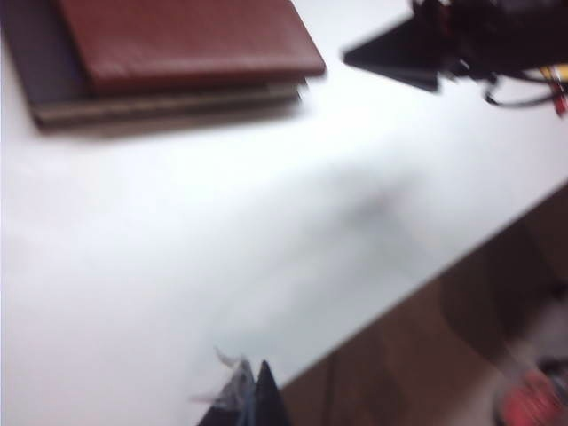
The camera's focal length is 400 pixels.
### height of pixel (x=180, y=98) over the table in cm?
It's 1.8 cm up.

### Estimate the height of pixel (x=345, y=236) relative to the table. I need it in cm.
Its height is 0.0 cm.

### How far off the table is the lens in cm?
It's 28.7 cm up.

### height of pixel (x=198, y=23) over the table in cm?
Its height is 4.8 cm.

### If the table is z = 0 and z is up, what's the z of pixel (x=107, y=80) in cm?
Its height is 4.1 cm.

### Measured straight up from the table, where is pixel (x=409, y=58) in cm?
Its height is 13.2 cm.

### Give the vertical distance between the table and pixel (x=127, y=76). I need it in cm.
It's 4.3 cm up.

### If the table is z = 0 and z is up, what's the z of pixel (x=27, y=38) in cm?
It's 2.5 cm up.

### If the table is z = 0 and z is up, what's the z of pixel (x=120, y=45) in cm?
It's 4.7 cm up.

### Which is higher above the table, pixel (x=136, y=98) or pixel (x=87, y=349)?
It's pixel (x=136, y=98).

